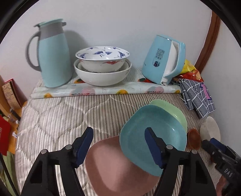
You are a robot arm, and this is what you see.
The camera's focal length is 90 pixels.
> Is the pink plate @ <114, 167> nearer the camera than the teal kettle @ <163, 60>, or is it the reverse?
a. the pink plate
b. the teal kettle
a
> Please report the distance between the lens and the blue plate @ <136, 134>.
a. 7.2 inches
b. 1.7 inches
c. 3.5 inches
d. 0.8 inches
a
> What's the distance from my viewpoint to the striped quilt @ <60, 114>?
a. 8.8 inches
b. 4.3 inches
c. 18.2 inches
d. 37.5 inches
a
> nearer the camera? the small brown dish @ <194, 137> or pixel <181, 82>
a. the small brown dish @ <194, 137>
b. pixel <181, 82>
a
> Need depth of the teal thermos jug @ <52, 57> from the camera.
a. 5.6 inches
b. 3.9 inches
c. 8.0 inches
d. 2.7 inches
c
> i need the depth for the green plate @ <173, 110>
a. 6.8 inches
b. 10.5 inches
b
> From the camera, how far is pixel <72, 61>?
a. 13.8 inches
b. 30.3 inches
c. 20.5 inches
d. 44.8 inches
a
